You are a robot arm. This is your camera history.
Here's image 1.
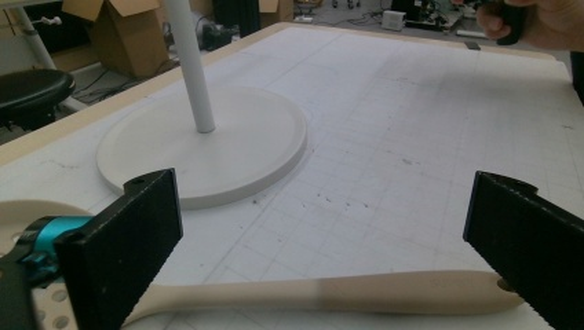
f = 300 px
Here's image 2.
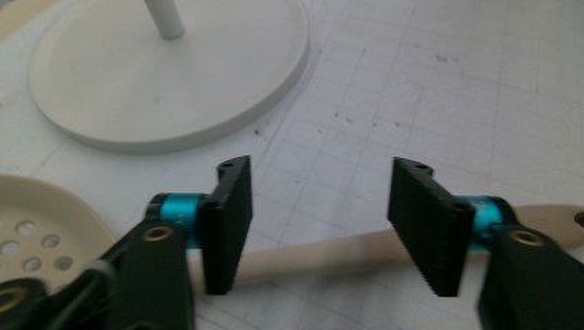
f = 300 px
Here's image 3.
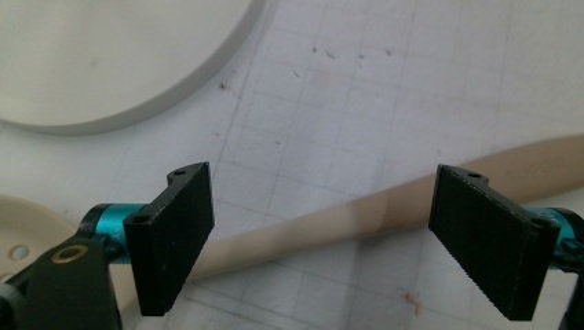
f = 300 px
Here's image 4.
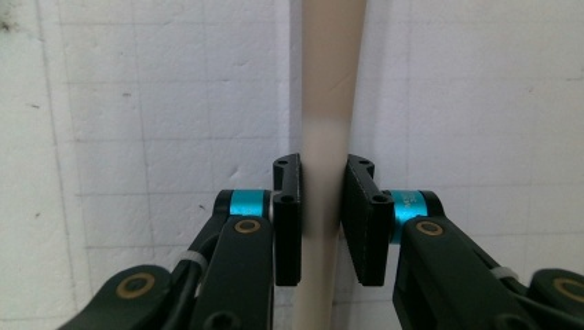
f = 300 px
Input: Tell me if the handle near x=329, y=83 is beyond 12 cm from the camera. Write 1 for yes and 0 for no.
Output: 0
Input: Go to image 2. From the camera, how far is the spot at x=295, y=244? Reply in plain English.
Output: Roughly 15 cm.
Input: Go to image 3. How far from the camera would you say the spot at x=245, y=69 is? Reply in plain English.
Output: About 16 cm from the camera.
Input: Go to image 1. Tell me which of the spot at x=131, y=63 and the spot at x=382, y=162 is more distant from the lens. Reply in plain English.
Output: The spot at x=131, y=63 is more distant.
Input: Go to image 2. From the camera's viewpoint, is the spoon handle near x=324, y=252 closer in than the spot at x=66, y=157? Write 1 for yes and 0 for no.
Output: 1
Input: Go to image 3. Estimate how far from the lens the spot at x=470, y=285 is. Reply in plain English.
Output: It's about 13 cm away.
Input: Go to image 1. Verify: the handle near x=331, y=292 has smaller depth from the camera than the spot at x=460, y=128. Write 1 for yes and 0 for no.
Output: 1
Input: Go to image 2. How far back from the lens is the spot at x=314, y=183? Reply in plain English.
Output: That's 17 cm.
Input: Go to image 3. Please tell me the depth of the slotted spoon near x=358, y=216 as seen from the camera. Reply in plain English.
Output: Somewhere near 12 cm.
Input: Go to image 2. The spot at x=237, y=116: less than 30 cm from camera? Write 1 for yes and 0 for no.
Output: 1
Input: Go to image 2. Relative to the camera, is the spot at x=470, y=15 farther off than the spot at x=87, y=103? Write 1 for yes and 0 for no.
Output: 1
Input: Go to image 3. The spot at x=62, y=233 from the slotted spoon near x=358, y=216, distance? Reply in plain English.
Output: My estimate is 13 cm.
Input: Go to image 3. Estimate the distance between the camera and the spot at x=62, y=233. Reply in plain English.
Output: About 13 cm from the camera.
